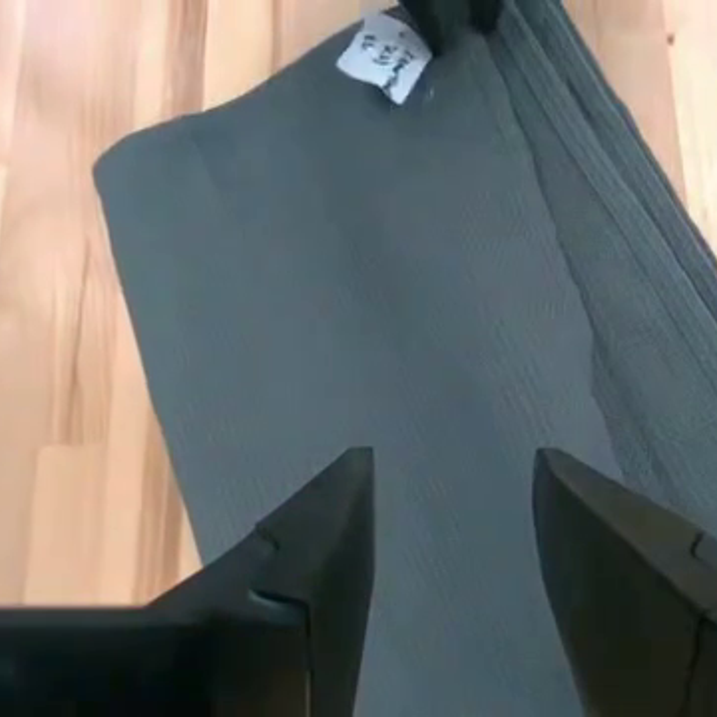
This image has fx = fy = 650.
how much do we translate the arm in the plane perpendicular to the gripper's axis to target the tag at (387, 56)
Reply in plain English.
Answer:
Correction is 1.7 cm to the left and 8.4 cm up.
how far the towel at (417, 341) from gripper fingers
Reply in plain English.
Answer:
That's about 17.6 cm.
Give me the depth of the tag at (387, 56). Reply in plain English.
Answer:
It's roughly 30.3 cm from the lens.
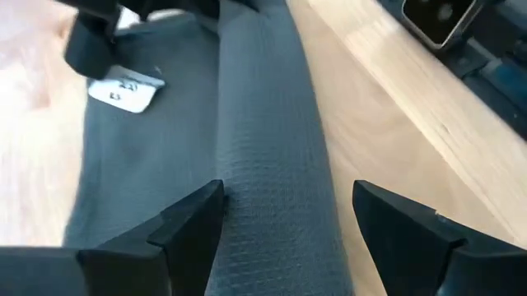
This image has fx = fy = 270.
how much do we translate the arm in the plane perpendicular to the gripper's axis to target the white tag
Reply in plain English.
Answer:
Correction is 11.6 cm to the left and 3.1 cm up.
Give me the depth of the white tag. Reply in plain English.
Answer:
It's roughly 19.7 cm from the lens.
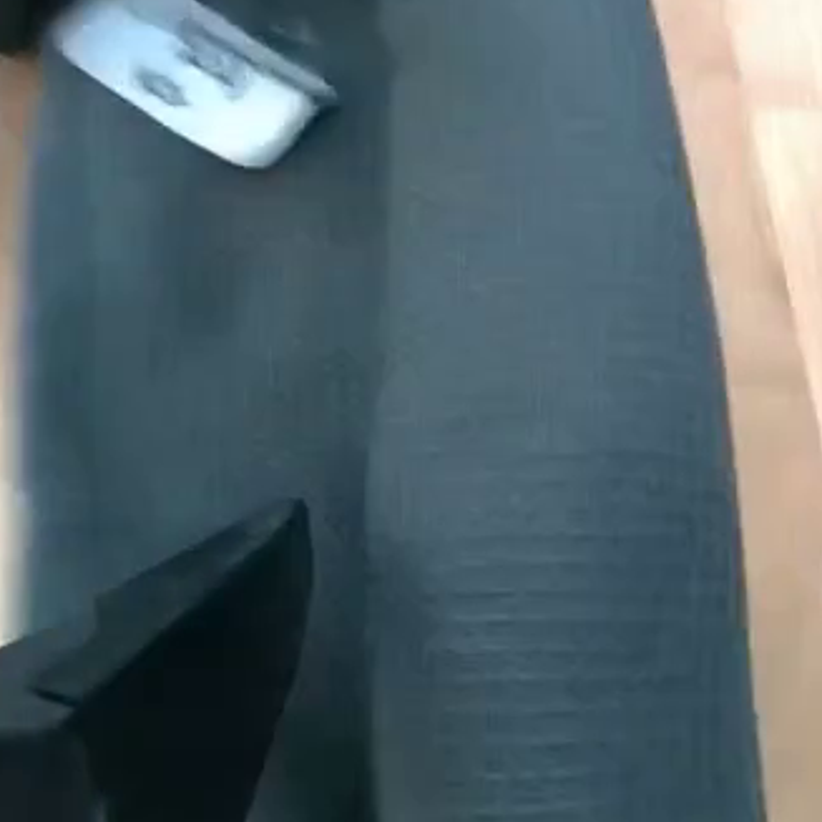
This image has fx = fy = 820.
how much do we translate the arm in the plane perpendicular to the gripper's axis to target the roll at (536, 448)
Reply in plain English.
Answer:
Correction is 0.3 cm to the left and 0.5 cm up.
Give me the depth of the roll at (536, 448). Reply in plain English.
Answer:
It's roughly 12.9 cm from the lens.
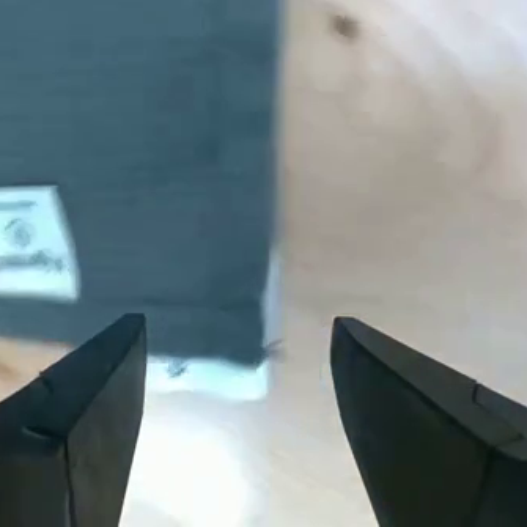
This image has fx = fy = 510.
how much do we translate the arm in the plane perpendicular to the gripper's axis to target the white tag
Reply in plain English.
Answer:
Correction is 5.6 cm to the left and 1.1 cm up.
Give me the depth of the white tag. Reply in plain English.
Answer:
It's roughly 13.1 cm from the lens.
